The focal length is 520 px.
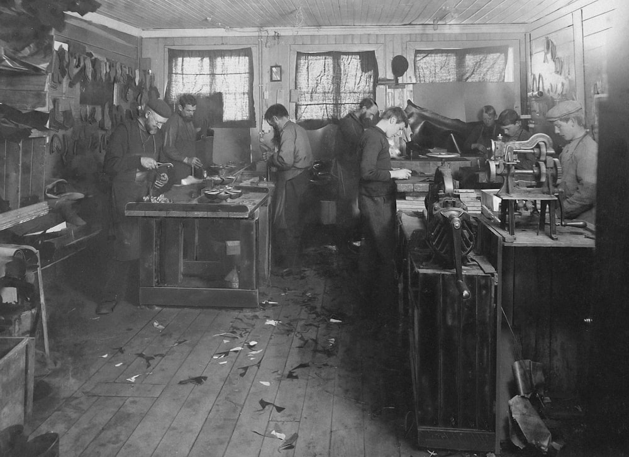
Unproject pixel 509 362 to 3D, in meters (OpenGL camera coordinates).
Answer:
(0.91, -0.62, -2.44)

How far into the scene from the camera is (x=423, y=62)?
630cm

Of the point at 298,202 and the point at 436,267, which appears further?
the point at 298,202

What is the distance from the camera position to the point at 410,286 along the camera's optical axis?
268 centimetres

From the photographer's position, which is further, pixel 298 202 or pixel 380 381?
pixel 298 202

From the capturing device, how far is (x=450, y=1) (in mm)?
5129

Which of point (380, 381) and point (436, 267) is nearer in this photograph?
point (436, 267)

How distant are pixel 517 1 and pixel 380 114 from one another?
6.26ft

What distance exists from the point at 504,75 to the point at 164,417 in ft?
18.1

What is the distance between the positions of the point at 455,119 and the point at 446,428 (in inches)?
190

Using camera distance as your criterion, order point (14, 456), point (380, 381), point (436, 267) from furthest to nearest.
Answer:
point (380, 381) → point (436, 267) → point (14, 456)

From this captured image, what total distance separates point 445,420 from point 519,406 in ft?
1.46

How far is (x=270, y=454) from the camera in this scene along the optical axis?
206 cm

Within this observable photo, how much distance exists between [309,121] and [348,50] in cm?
95

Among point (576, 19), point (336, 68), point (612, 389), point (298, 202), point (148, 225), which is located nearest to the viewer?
point (612, 389)

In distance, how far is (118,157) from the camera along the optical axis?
416 centimetres

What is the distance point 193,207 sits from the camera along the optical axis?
3656mm

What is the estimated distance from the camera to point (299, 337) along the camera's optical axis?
3311 millimetres

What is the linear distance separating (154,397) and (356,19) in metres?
4.82

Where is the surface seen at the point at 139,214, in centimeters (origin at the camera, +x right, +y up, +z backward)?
(-122, 10, -365)

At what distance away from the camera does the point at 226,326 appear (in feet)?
11.5

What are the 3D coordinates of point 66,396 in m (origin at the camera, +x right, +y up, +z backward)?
(-1.18, -0.80, -2.50)

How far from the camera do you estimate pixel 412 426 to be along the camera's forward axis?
2.21 m
